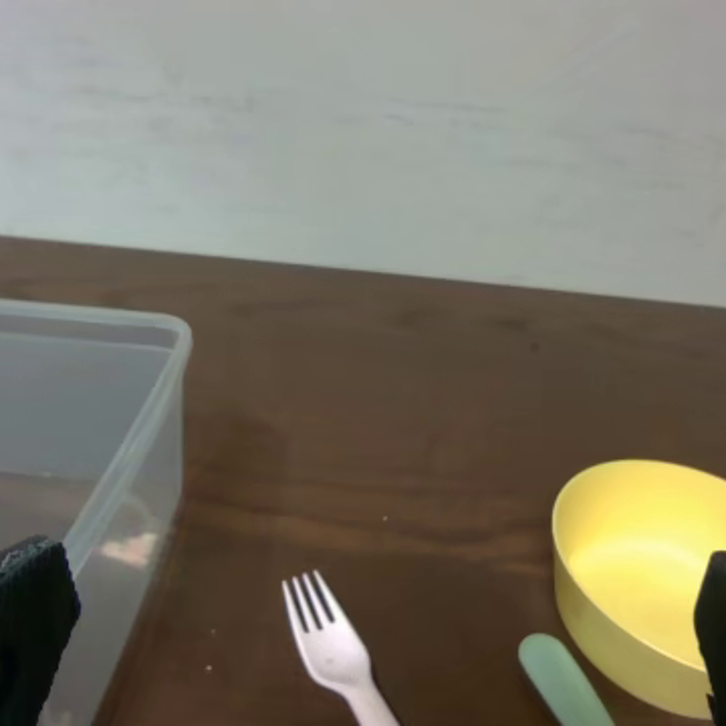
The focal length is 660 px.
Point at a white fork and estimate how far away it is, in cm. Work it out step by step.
Pixel: (333, 654)
Edge pixels: (306, 668), (361, 644)
Apparent size = √((361 − 306)² + (668 − 644)²) = 60 px
Actual size ≈ 2.5 cm
Distance from the camera = focal length × actual size / apparent size = 660 × 2.5 / 60 = 27.5 cm
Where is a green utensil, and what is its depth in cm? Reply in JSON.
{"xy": [563, 684], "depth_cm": 26.7}
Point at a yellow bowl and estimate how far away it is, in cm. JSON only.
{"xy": [648, 515], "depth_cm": 33.3}
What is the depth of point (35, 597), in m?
0.09
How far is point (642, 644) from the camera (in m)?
0.24
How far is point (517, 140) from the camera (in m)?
0.54
